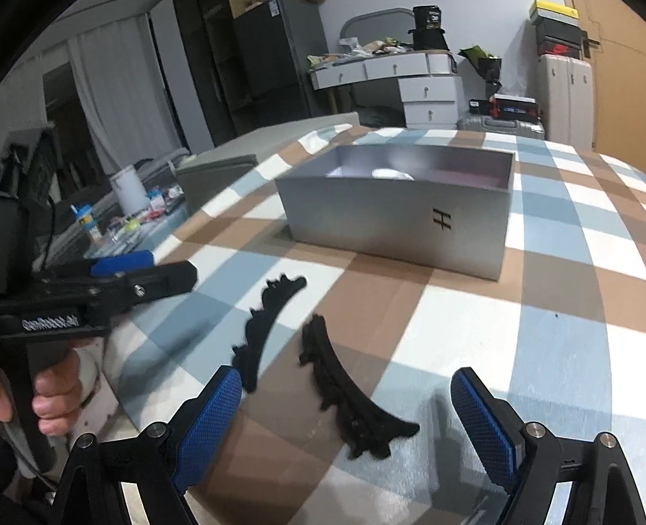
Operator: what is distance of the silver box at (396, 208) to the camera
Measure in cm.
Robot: 18.3 centimeters
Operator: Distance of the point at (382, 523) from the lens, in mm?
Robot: 75 millimeters
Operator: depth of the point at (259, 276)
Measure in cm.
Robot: 23.7 centimeters
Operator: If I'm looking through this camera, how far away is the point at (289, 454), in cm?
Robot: 11.0 centimeters
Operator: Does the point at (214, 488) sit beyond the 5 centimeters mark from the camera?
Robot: Yes
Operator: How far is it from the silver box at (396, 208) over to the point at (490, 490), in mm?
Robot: 168 millimeters
